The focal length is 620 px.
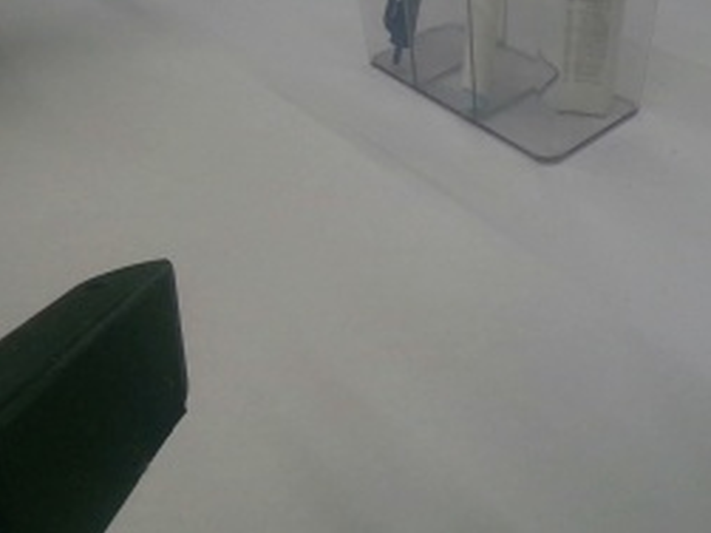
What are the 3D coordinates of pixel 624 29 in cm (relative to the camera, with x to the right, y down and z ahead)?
(9.7, -8.5, 21.0)

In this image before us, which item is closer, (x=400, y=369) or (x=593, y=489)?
(x=593, y=489)

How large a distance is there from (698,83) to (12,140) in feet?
1.05

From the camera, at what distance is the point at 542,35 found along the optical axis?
0.20 m

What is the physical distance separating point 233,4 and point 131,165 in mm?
172

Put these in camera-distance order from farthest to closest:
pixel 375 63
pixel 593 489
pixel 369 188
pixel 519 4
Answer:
pixel 375 63 > pixel 369 188 > pixel 519 4 > pixel 593 489

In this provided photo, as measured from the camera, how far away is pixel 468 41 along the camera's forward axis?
0.23m

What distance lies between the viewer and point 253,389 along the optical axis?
183mm

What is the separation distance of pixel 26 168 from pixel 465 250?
0.20 meters

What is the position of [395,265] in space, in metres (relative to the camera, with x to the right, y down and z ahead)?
(0.014, -0.001, 0.209)

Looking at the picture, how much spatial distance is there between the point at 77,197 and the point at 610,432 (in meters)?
0.22

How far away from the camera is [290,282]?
21.1 cm

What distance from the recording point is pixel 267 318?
0.661 feet

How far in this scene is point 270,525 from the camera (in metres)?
0.15

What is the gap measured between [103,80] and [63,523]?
0.32 meters

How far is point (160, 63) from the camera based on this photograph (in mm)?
346

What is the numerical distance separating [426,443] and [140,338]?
10.2cm

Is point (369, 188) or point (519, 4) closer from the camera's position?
point (519, 4)

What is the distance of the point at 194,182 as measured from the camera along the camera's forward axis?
0.853 feet

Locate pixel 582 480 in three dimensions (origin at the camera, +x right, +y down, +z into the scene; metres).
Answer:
(0.056, 0.052, 0.148)

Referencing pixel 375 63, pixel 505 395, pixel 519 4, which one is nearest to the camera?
pixel 505 395

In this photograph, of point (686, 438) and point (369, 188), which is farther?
point (369, 188)

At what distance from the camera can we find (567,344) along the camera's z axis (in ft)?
0.57
